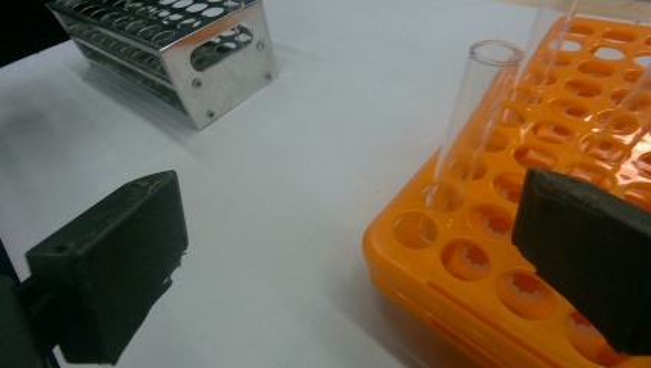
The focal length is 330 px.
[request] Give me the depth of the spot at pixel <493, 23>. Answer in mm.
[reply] 346mm
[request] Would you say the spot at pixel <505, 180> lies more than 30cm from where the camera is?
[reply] no
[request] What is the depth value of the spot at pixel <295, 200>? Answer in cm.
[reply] 22.3cm
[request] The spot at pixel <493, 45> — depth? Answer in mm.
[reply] 103mm
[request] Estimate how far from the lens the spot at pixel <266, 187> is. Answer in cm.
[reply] 23.5cm
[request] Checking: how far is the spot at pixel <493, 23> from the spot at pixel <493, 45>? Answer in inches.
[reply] 11.8in
